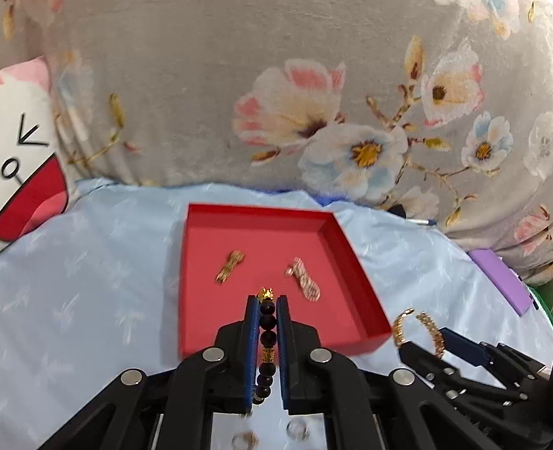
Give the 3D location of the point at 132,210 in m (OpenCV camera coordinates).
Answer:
(-0.244, -0.027, 0.407)

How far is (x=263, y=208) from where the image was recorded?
42.2 cm

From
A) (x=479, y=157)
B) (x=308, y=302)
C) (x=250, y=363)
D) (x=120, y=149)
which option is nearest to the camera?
(x=250, y=363)

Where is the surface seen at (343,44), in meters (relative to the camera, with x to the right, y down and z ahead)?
(0.108, -0.285, 0.346)

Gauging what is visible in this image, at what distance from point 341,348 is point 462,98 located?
0.505 metres

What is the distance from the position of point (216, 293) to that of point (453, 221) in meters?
0.620

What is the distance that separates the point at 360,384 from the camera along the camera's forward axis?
0.059 metres

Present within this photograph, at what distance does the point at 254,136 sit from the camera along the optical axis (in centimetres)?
46.2

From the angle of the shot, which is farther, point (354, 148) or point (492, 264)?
point (492, 264)

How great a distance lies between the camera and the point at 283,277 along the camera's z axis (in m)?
0.379

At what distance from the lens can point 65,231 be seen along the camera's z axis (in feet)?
1.077

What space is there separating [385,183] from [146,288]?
0.506 m

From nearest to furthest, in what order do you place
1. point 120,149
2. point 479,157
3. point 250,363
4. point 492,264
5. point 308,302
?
point 250,363
point 308,302
point 120,149
point 479,157
point 492,264

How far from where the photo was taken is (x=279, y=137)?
1.538 feet

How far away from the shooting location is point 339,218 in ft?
1.639

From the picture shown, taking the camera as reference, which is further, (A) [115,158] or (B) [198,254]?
(A) [115,158]

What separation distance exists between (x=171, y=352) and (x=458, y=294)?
520mm

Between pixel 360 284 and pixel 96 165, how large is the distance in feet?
1.757

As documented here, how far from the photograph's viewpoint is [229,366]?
2.87 inches

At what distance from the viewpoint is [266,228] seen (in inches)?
17.53

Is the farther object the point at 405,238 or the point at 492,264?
the point at 492,264

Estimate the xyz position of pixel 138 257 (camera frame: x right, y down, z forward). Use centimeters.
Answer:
(-19.4, 4.5, 34.2)

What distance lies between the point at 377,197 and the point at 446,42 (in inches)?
14.92
